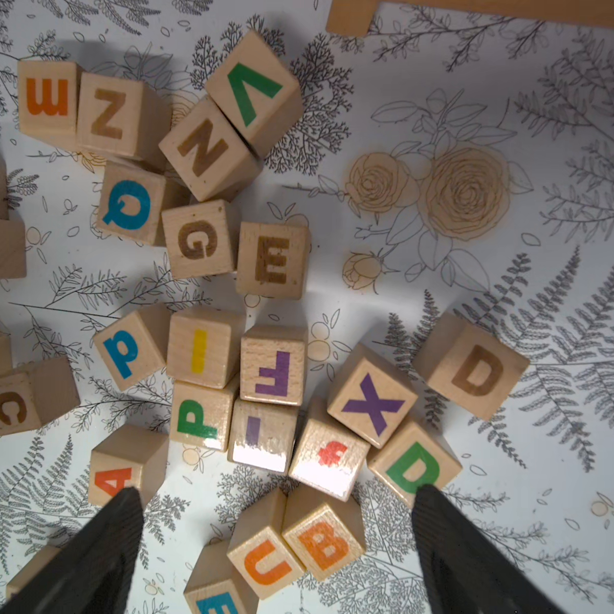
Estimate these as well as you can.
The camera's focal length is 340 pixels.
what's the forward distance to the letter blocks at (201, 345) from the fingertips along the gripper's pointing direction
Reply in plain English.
Still 7.2 cm.
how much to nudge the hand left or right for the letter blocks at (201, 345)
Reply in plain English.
Roughly 3.4 cm left for the letter blocks at (201, 345).
